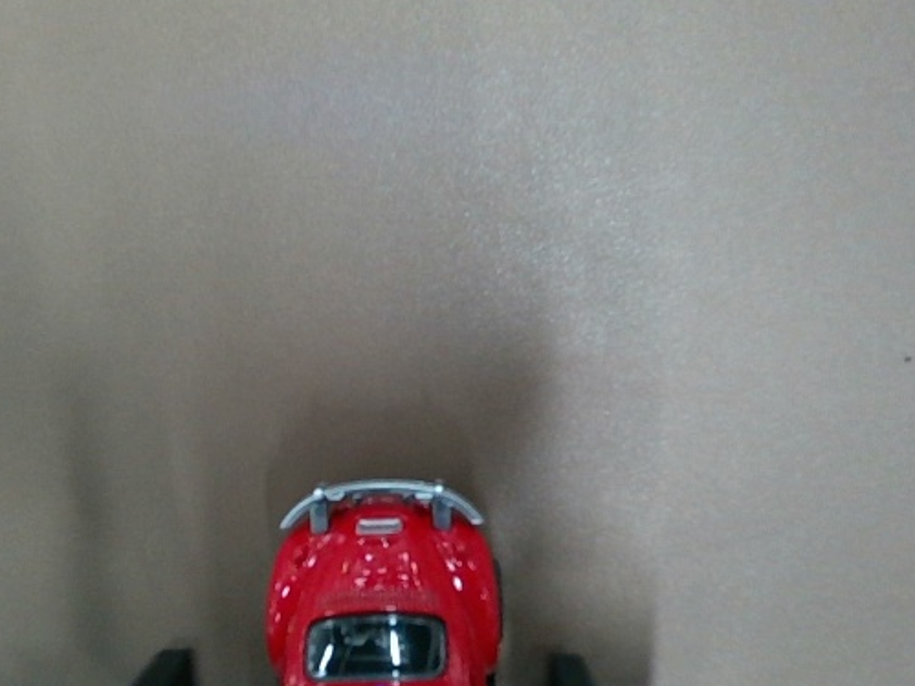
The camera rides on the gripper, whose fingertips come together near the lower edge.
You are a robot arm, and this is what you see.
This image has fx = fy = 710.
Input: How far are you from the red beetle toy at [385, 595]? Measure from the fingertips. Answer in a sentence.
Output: Distance from the claw tips to the red beetle toy at [385, 595] is estimated at 1.9 inches.
